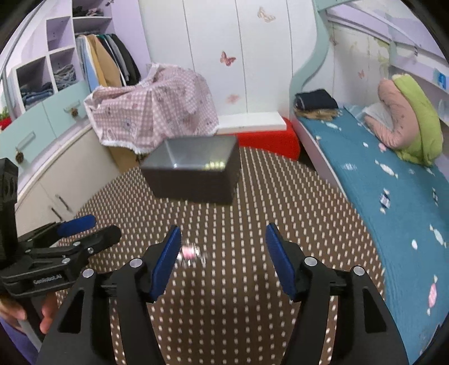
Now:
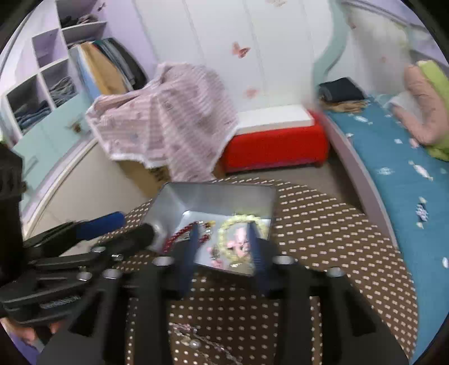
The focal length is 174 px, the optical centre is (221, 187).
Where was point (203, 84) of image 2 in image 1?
[191, 86]
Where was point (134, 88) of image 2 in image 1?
[128, 84]
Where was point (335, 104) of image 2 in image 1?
[307, 112]
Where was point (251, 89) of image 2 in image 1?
[233, 95]
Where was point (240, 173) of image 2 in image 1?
hidden
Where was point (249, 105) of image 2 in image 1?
[230, 109]
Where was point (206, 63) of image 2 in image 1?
[195, 68]
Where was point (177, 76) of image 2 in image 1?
[168, 77]
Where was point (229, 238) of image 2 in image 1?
hidden
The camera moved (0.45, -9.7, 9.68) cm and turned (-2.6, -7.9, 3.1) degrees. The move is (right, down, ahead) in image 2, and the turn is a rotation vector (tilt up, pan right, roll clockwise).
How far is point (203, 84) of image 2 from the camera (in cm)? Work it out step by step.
Same point in image 1: (191, 86)
Lens distortion: too large to triangulate
Depth ≈ 87.8 cm
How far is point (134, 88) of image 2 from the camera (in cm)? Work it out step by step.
Same point in image 1: (128, 84)
Lens distortion: too large to triangulate
Depth ≈ 98.6 cm
